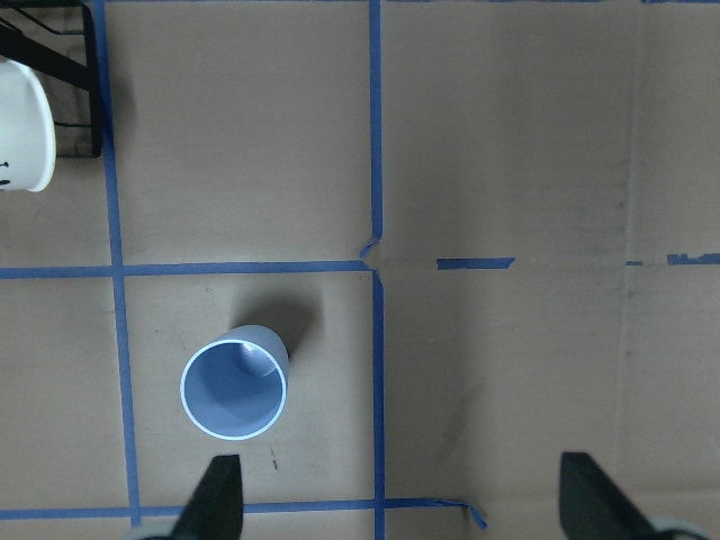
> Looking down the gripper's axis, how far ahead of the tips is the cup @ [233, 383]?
The forward offset of the cup @ [233, 383] from the gripper's fingertips along the gripper's axis is 0.306 metres.
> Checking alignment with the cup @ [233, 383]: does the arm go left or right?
With respect to the fingers, the cup @ [233, 383] is located on the left.
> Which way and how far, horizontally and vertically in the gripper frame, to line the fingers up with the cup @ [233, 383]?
In the gripper's own frame, pointing the fingers straight at the cup @ [233, 383] calls for a shift of 0.130 metres to the left and 0.076 metres down.
